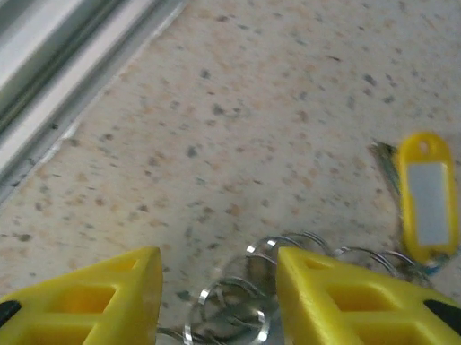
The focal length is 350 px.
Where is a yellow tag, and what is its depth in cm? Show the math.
Location: (428, 198)
Edge pixels: (418, 132), (435, 255)
Size in the image = sqrt((435 - 418)^2 + (255 - 132)^2) = 124 px
Actual size: about 4.7 cm
Distance = focal length * actual size / size in the image = 350 * 4.7 / 124 = 13.3 cm
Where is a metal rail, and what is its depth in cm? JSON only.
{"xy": [33, 49], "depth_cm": 11.2}
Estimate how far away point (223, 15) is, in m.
0.120
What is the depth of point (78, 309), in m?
0.074
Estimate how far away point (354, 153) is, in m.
0.127
